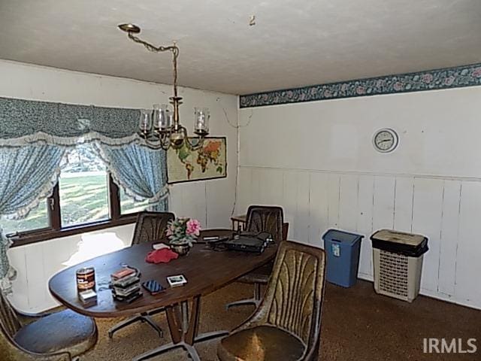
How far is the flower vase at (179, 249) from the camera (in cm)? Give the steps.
Edge pixels: (171, 247), (190, 247)
Physical size ≈ 15.1 cm
Size in the image = 190 - 171 = 19 px
Focal length ≈ 350 px
Distance = focal length × physical size / size in the image = 350 × 15.1 / 19 = 278.2 cm
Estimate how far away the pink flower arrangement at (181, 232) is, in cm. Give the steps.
Edge pixels: (165, 230), (200, 230)
Physical size ≈ 27.1 cm
Size in the image = 200 - 165 = 35 px
Distance = focal length × physical size / size in the image = 350 × 27.1 / 35 = 271.0 cm
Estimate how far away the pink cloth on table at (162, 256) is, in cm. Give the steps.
Edge pixels: (145, 258), (178, 255)
Physical size ≈ 24.7 cm
Size in the image = √((178 - 145)² + (258 - 255)²) = 33 px
Distance = focal length × physical size / size in the image = 350 × 24.7 / 33 = 262.0 cm
